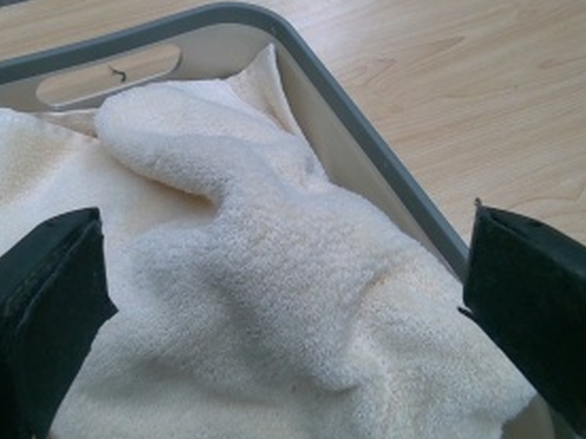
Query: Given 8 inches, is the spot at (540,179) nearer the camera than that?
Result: no
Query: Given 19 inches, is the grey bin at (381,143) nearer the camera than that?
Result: yes
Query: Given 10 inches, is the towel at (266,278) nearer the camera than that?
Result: yes
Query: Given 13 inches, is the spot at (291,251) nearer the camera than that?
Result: yes
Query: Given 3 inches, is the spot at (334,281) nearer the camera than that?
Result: no
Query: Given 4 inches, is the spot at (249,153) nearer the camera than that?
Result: no
